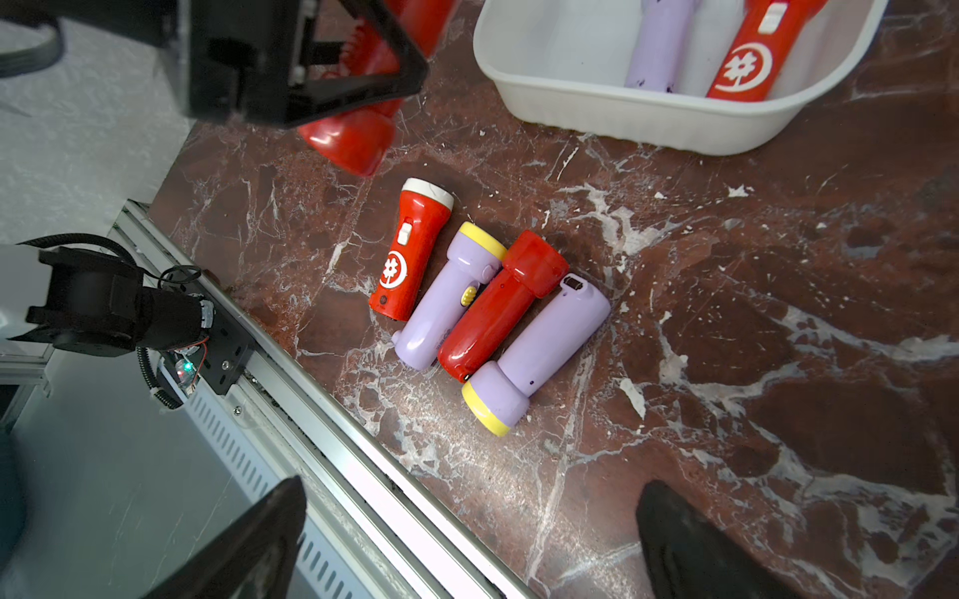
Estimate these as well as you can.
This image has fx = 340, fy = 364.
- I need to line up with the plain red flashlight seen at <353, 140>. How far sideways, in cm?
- Left: 6.0 centimetres.
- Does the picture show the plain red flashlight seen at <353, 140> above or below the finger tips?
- Above.
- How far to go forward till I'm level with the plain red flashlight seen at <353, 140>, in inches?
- Around 5.0 inches.
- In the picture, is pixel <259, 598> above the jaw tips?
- No.
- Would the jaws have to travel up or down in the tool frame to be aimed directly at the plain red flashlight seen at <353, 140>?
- Up.
